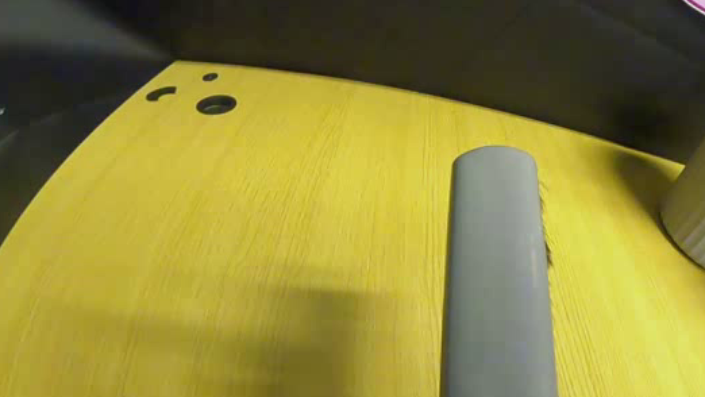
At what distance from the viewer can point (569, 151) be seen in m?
0.578

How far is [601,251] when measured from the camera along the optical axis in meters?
0.402

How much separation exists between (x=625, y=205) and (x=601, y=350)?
11.17 inches

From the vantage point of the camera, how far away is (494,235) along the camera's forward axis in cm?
12.6

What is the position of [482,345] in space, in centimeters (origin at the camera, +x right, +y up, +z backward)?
(3.3, -4.4, -10.4)

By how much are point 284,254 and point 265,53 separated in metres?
0.397

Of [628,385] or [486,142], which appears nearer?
[628,385]

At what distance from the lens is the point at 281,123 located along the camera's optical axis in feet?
1.698

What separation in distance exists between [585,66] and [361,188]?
38.2cm

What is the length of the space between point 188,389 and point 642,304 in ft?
1.354

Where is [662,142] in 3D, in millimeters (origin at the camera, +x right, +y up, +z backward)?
(507, 127, -587)

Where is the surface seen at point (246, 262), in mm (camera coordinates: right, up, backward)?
(-88, -55, -342)

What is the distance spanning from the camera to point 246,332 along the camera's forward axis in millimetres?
290

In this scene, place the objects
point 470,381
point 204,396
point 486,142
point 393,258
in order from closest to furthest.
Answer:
point 470,381 → point 204,396 → point 393,258 → point 486,142

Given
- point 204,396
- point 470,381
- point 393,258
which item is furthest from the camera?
point 393,258

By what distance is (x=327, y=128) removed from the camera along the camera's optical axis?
20.52 inches

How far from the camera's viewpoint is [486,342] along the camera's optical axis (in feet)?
0.341

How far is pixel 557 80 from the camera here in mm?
554

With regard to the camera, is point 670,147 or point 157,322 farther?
point 670,147

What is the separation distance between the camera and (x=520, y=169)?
143 millimetres

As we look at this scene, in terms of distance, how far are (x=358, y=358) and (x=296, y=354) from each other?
0.144ft

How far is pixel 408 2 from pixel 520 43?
165 millimetres

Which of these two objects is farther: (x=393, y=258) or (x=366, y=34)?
(x=366, y=34)
